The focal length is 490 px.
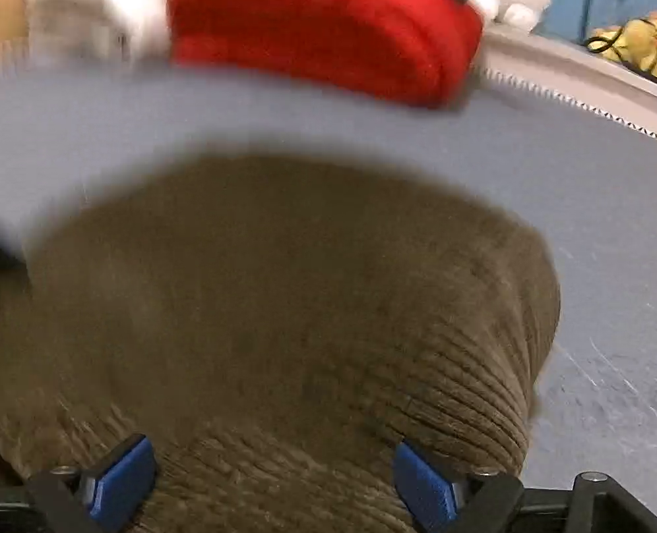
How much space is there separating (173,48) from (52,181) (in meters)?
0.624

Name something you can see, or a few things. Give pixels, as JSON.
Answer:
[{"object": "pants", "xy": [280, 298]}]

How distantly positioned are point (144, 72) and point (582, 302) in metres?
1.006

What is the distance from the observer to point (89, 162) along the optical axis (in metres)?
0.567

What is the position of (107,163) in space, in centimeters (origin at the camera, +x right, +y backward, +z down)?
(-26.9, -56.2, -13.5)

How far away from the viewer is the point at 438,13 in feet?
2.827

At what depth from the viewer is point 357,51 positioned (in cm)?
86.5

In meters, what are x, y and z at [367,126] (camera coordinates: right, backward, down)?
(0.064, -0.771, -0.225)

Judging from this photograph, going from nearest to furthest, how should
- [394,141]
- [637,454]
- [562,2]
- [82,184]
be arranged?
[637,454] → [82,184] → [394,141] → [562,2]

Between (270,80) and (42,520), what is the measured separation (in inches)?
40.41

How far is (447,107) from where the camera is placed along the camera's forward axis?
3.174 ft

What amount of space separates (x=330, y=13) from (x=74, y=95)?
52.8 cm

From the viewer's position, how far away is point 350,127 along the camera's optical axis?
0.756 metres

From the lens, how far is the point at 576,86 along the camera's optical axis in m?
1.164

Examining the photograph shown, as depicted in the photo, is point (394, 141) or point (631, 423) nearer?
point (631, 423)

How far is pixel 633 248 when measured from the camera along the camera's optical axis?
53.7 centimetres

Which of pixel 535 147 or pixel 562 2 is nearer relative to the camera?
pixel 535 147

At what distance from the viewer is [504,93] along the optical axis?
1.142 meters
